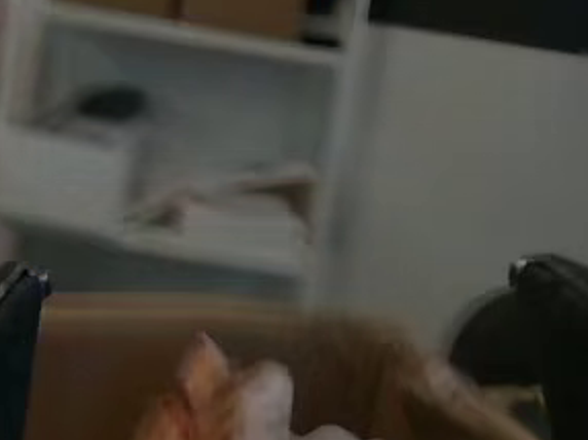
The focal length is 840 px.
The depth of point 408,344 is 393 mm.
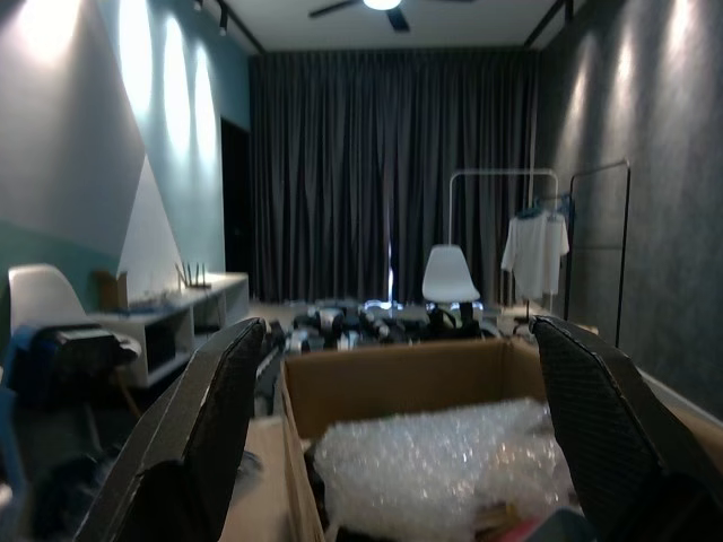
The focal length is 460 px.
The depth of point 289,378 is 492 mm.
